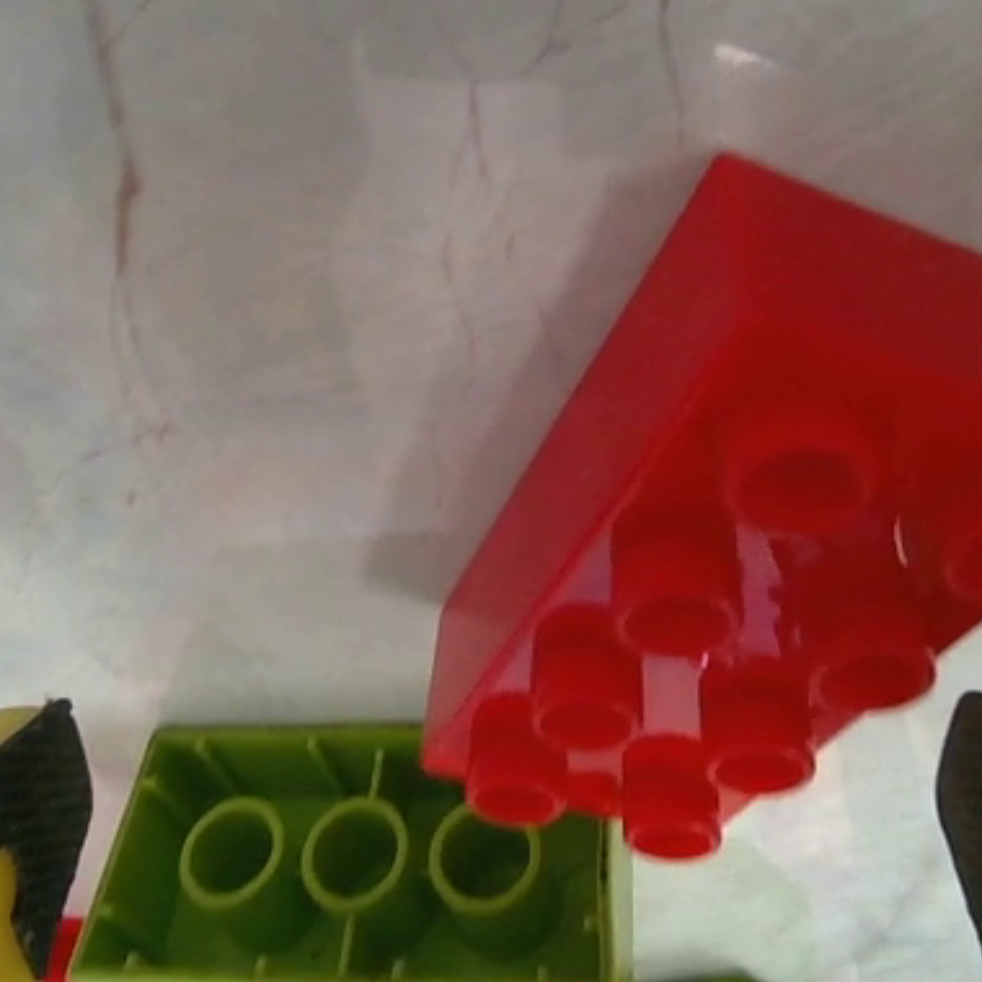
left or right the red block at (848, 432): Right
